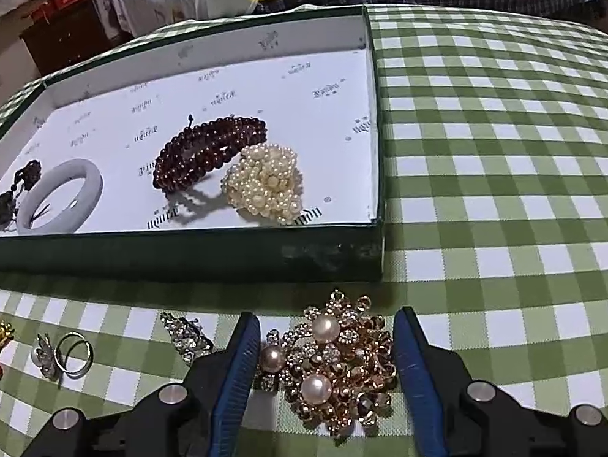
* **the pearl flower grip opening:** 3.4 centimeters
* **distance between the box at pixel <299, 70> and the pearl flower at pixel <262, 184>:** 13.8 centimeters
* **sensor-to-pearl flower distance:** 15.4 centimeters
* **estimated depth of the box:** 25.4 centimeters
